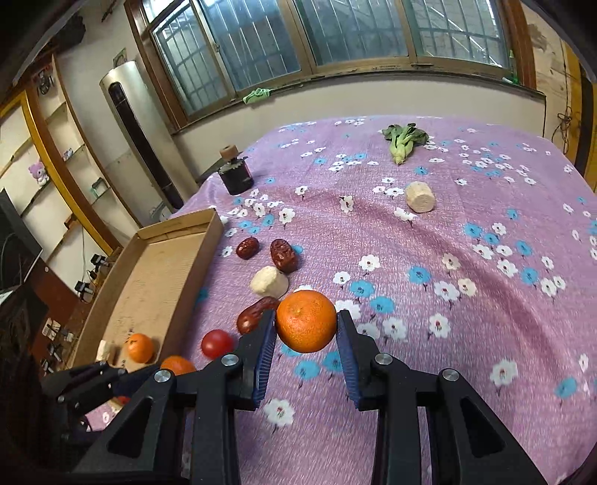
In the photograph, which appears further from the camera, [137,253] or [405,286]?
[137,253]

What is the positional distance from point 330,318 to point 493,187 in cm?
32.7

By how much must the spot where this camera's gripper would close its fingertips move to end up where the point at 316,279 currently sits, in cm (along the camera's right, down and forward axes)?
(1.1, -1.4, 10.3)

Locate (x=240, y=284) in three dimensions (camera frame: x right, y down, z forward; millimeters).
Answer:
(-74, 32, 258)

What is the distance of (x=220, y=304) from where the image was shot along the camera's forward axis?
0.244 m

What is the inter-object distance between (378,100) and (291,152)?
0.872m

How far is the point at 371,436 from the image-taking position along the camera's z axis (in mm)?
120

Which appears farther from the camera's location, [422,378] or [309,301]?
[309,301]

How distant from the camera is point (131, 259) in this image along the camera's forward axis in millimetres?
341

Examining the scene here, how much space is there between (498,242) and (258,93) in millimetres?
1480

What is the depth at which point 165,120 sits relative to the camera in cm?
147.9

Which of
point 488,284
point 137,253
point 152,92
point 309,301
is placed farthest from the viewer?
point 152,92

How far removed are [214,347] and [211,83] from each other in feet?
6.851

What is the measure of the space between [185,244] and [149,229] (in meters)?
0.095

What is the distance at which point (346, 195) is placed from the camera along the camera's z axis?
0.279m

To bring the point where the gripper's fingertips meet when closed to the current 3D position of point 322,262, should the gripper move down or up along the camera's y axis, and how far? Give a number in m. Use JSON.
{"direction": "up", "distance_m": 0.031}

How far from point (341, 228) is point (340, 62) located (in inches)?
52.77

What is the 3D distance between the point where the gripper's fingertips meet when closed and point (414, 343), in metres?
0.097

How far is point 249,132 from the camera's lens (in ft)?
4.732

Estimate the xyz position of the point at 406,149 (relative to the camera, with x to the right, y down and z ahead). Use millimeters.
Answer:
(179, -188, 342)

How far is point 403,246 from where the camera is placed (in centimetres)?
22.4

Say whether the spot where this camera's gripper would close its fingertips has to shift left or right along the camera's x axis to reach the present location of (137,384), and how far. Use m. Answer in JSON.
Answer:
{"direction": "left", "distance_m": 0.118}

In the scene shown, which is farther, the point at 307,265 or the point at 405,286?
the point at 307,265

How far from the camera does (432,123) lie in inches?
17.38

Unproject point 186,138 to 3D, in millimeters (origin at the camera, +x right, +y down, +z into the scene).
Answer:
(-1059, -1062, 1656)

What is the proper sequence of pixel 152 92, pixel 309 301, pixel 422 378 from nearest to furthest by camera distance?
pixel 422 378 < pixel 309 301 < pixel 152 92

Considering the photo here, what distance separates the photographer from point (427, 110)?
89.8 cm
